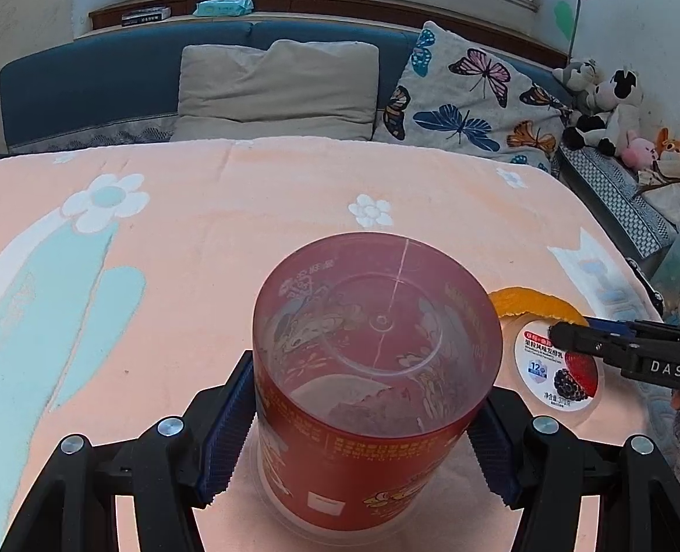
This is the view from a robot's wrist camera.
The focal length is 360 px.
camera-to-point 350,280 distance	81 millimeters
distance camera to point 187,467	65 millimeters
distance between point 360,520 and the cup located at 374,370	74 millimeters
